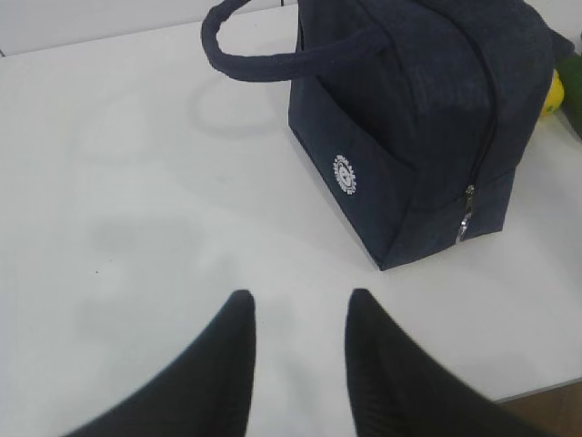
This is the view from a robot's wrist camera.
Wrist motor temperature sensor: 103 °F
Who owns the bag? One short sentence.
The photo can't show who owns the bag.

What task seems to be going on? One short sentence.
The gripper seems to be approaching a dark fabric bag on a table, perhaps to handle it.

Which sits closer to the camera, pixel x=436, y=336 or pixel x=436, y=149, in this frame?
Pixel x=436, y=149.

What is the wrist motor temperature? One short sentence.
The wrist motor temperature is 103 °F.

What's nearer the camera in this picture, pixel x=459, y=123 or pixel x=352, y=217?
Pixel x=459, y=123.

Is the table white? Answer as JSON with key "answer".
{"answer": "yes"}

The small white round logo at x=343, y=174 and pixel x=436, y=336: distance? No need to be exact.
151 mm.

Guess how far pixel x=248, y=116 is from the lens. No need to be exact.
524 mm.

